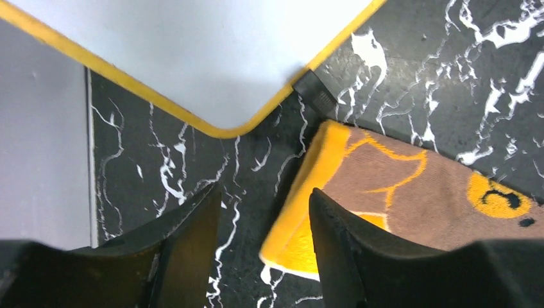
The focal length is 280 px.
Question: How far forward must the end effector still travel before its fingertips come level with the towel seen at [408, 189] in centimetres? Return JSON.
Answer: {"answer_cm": 2.5}

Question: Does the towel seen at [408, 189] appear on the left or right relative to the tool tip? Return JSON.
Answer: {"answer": "right"}

